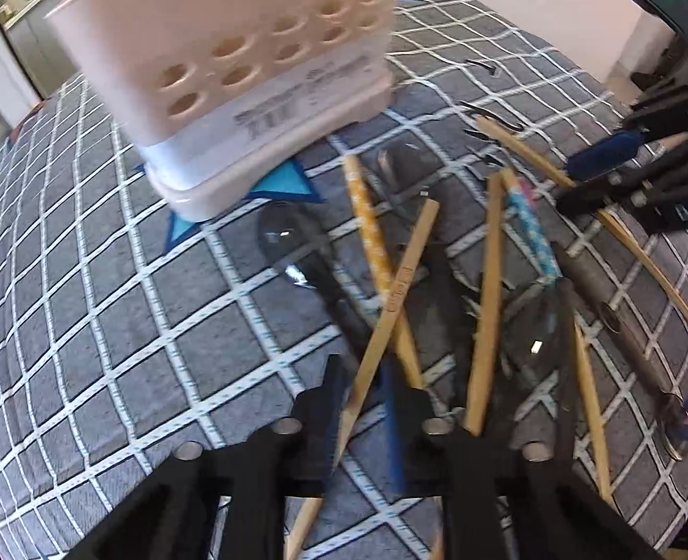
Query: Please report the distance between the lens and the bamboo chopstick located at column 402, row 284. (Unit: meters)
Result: approximately 0.132 m
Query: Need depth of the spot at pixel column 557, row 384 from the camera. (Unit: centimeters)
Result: approximately 12.1 cm
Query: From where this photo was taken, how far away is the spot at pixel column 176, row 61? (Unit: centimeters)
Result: approximately 8.4 cm
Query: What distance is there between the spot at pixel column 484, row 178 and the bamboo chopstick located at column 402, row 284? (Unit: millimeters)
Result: approximately 86 mm
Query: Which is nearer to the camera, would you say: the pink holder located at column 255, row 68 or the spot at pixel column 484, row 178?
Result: the pink holder located at column 255, row 68
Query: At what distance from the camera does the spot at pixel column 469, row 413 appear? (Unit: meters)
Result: approximately 0.114 m
